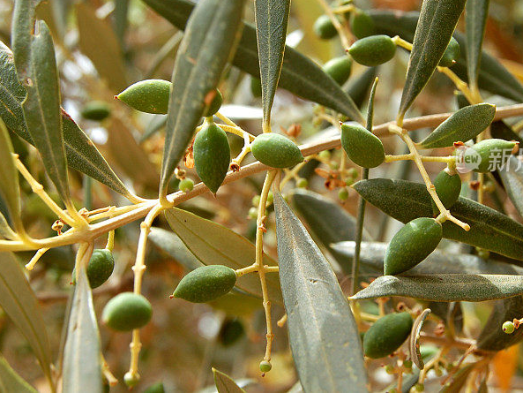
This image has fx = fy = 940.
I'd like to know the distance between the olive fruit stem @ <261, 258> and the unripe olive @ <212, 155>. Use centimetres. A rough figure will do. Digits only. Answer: 3
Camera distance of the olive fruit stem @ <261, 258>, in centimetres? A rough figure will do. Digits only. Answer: 21
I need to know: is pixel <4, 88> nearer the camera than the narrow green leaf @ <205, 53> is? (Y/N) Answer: N
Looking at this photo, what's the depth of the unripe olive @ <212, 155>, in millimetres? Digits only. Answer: 197
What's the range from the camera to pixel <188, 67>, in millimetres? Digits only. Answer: 179
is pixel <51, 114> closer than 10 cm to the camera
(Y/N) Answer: N
